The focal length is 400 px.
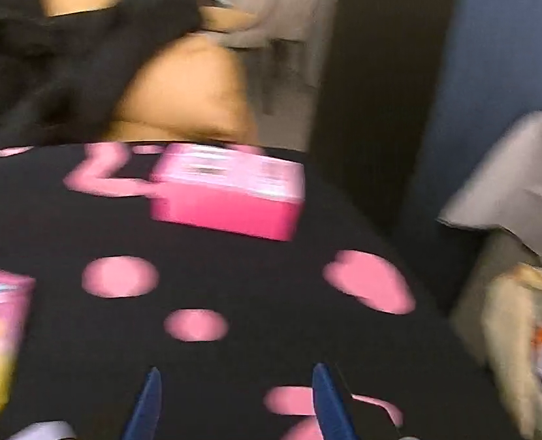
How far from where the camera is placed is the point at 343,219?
15.71 inches

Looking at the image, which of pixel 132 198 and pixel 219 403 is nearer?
pixel 219 403

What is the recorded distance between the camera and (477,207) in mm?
520

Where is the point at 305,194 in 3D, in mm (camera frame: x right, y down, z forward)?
(36, -28, 427)

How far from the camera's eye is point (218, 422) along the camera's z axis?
0.622 feet

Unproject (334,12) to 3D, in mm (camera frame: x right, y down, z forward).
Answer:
(140, -441, 760)

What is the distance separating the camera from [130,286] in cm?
26.2

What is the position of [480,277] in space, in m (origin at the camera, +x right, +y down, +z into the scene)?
(0.341, 0.082, 0.583)

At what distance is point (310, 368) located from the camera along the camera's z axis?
234 mm

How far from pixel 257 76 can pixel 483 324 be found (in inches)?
98.30

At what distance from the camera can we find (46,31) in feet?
1.707

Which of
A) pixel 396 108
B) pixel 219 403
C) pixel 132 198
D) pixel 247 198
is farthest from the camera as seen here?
pixel 396 108

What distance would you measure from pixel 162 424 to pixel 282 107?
2.483m

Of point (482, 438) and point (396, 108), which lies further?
point (396, 108)

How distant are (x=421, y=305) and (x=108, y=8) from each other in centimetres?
54.7

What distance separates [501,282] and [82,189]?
0.382 metres

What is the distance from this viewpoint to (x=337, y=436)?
3.39 inches

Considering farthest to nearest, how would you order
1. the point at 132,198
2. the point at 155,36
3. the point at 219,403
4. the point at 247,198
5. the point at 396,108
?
the point at 396,108
the point at 155,36
the point at 132,198
the point at 247,198
the point at 219,403

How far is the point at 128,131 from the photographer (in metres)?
0.544

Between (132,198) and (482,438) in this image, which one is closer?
(482,438)

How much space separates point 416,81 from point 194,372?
1.506ft

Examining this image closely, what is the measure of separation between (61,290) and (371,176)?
51.4 centimetres

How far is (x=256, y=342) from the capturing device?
243 mm
